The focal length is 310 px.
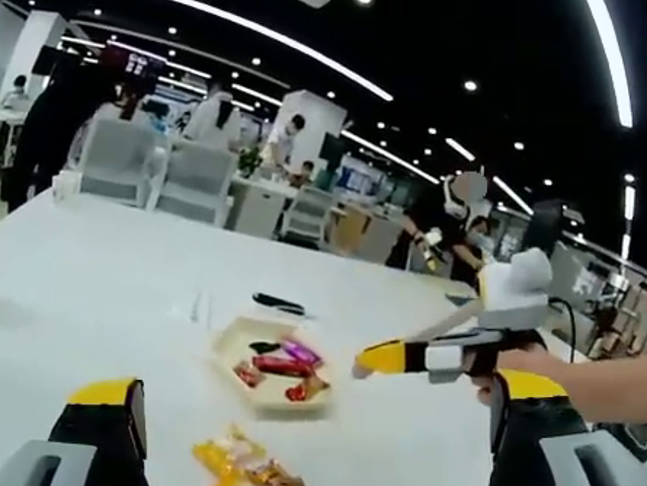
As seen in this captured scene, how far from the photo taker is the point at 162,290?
522 mm

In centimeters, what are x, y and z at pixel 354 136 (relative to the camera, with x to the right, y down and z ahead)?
(56.8, -195.2, 540.6)

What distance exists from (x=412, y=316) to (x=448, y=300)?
46.8 cm

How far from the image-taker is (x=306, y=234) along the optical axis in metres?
3.265

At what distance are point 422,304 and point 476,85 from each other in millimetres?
3447

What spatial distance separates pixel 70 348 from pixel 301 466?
320 millimetres

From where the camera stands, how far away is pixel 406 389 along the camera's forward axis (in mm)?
515

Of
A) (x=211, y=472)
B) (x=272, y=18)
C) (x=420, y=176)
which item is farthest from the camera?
(x=420, y=176)

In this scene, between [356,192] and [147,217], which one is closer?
[147,217]

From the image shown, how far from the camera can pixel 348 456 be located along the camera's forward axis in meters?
0.320

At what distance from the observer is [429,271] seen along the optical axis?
169.2cm

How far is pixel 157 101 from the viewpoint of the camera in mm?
5149

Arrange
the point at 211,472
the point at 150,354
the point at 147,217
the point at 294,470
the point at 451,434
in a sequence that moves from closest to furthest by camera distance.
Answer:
1. the point at 211,472
2. the point at 294,470
3. the point at 150,354
4. the point at 451,434
5. the point at 147,217

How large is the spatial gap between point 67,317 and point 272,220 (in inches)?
104.37

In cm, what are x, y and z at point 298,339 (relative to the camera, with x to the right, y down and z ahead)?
(-4.3, 17.0, 52.4)

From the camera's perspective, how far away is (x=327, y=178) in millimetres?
4116

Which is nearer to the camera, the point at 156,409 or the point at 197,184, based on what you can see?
the point at 156,409

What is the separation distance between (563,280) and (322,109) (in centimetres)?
553.9

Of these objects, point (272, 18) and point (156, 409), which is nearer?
point (156, 409)

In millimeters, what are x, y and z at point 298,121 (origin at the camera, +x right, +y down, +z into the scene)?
(-333, -1667, 4008)

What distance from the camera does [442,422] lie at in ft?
1.446

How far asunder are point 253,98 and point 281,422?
19.713 ft

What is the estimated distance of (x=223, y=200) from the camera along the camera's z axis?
1817mm
